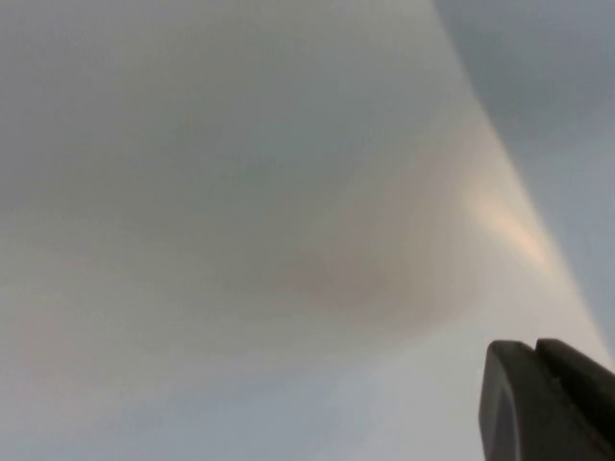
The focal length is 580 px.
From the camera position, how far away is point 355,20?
149mm

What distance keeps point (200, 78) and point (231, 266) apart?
0.05 meters

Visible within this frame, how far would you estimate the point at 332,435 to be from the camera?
0.539 feet

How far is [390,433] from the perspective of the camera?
0.17 metres

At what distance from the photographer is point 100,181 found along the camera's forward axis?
0.497ft

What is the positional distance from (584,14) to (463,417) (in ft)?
0.38

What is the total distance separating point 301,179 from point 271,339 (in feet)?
0.15

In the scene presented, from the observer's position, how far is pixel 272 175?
0.15m

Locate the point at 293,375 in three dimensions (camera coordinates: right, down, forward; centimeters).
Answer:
(-0.3, 3.8, 16.1)

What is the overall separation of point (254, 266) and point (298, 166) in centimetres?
2.9

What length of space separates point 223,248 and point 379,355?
52 mm

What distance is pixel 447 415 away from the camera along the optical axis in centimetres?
16.5

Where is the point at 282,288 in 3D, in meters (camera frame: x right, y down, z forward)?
(-0.006, 0.014, 0.158)

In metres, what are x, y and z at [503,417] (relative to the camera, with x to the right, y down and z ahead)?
(0.034, 0.031, 0.102)

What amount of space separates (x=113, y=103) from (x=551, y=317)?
13.1 centimetres

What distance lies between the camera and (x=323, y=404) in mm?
163

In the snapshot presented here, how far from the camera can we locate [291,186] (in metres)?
0.15

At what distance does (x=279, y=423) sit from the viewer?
0.535 ft
